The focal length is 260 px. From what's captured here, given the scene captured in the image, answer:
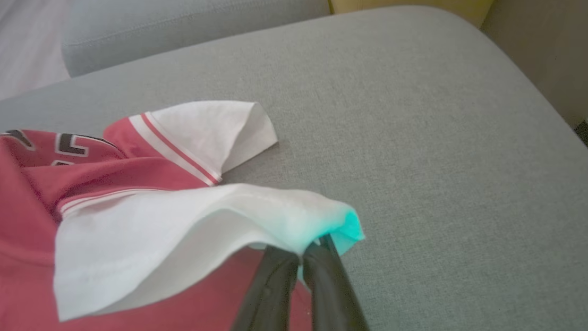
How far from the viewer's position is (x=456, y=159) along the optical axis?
0.240 metres

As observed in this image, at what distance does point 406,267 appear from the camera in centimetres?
19.4

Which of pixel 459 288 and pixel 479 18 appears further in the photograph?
pixel 479 18

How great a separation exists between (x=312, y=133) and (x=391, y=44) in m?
0.178

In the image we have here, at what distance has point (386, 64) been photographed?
0.324 meters

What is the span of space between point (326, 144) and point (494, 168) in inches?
6.04

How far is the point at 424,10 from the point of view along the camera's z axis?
15.83 inches

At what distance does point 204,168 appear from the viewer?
0.223 metres

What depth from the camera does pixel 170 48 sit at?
0.545 meters

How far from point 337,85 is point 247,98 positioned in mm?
103

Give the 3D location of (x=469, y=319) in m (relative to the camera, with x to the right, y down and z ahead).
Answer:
(0.125, 0.109, 0.172)

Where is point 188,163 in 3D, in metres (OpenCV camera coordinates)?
(-0.088, -0.001, 0.221)

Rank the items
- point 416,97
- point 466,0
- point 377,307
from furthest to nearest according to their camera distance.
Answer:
point 466,0 → point 416,97 → point 377,307

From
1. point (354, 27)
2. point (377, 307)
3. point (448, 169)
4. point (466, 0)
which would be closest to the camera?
point (377, 307)

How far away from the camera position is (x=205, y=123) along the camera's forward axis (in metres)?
0.234

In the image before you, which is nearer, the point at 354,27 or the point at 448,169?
the point at 448,169

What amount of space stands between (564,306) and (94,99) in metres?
0.513

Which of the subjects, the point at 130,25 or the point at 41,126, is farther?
the point at 130,25

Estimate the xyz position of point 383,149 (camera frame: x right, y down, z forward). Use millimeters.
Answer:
(86, -15, 252)

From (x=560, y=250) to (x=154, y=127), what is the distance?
1.114 ft

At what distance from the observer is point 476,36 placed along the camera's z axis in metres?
0.352

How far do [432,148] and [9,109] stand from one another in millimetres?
539

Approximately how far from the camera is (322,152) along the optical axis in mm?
255
